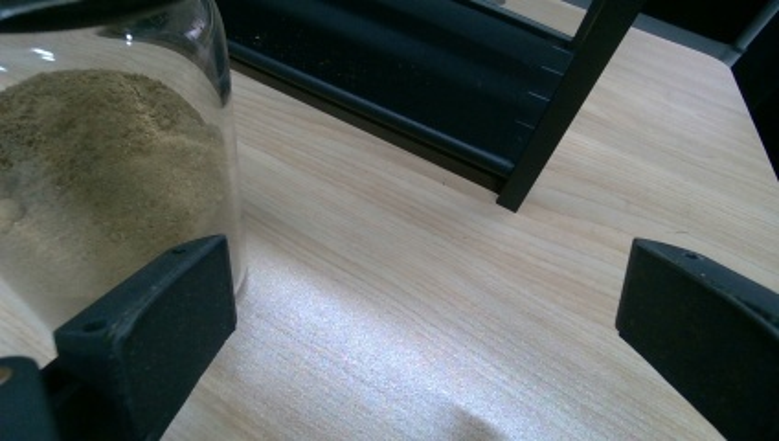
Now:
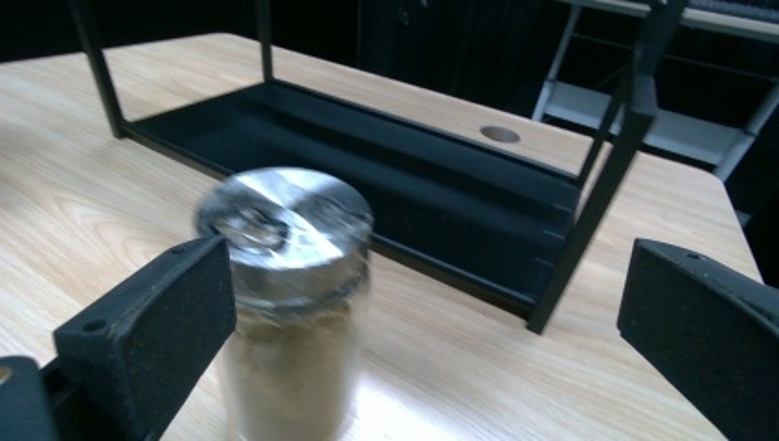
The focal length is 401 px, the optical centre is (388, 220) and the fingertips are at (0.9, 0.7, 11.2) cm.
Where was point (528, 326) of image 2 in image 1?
[499, 200]
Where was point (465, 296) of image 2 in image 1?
[421, 162]
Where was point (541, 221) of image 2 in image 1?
[525, 82]
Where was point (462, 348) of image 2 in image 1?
[409, 221]
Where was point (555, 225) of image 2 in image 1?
[542, 87]
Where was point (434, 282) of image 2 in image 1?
[381, 142]
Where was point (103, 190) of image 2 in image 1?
out of view
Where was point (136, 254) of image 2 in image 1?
out of view
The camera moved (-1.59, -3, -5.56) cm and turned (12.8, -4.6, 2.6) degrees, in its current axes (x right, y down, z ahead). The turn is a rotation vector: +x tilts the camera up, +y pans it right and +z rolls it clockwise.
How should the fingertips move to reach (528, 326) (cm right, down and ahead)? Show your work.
In image 1: (499, 200)
Lens distortion: small
With the camera's turn undone = (499, 200) rotated by (-12.8, 4.6, -2.6) degrees = (537, 285)
Disparity in y = 285 - 326 = -41 px
Pixels from centre = 285 - 220 = 65 px
Depth = (focal length * move down - pixels from centre * move ahead) / disparity = (401 * (-3) - 65 * (-5.56)) / (-41) = (-1203 - (-361.4)) / (-41) = -841.6 / (-41) = 20.5 cm
Right of the camera = (x - centre x) * depth / focal length = (528 - 388) * 20.5 / 401 = 7.2 cm
Down from the camera = (y - centre y) * depth / focal length = (326 - 220) * 20.5 / 401 = 5.4 cm
From the fingertips = (right, down, depth) - fingertips = (7.2, 5.4, 20.5) - (0.9, 0.7, 11.2) = (6.3, 4.7, 9.3) cm
If I closed now, would that point be between the fingertips? no
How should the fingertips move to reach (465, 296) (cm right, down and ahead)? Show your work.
In image 1: (421, 162)
Lens distortion: small
With the camera's turn undone = (421, 162) rotated by (-12.8, 4.6, -2.6) degrees = (453, 250)
Disparity in y = 250 - 296 = -46 px
Pixels from centre = 250 - 220 = 30 px
Depth = (focal length * move down - pixels from centre * move ahead) / disparity = (401 * (-3) - 30 * (-5.56)) / (-46) = (-1203 - (-166.8)) / (-46) = -1036.2 / (-46) = 22.5 cm
Right of the camera = (x - centre x) * depth / focal length = (465 - 388) * 22.5 / 401 = 4.3 cm
Down from the camera = (y - centre y) * depth / focal length = (296 - 220) * 22.5 / 401 = 4.3 cm
From the fingertips = (right, down, depth) - fingertips = (4.3, 4.3, 22.5) - (0.9, 0.7, 11.2) = (3.4, 3.6, 11.3) cm
If I closed now, would that point be between the fingertips? no
